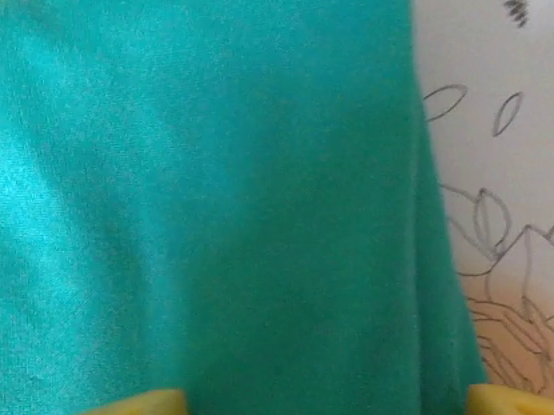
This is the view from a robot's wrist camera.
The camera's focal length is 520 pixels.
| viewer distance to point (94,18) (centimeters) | 9.7 |
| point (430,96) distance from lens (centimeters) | 10.0 |
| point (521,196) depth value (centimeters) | 9.6 |
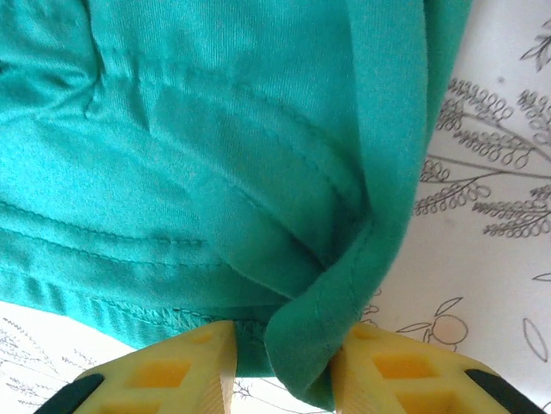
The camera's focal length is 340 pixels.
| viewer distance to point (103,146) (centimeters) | 9.3 |
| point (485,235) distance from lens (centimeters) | 8.4 |
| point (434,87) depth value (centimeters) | 7.3 |
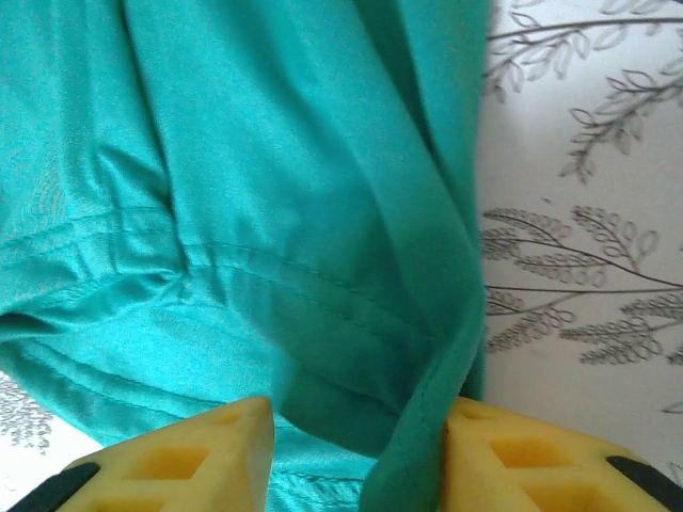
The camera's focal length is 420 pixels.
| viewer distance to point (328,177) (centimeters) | 10.3 |
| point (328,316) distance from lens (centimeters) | 10.3 |
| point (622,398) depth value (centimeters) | 8.9 |
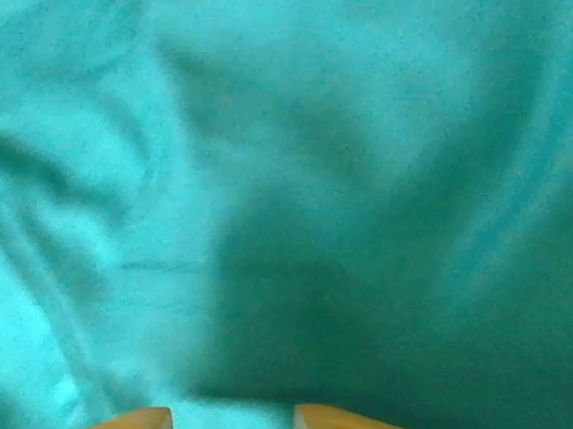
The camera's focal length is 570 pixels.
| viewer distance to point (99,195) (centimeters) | 13.0 |
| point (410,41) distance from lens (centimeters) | 10.1 |
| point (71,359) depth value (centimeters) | 12.9 |
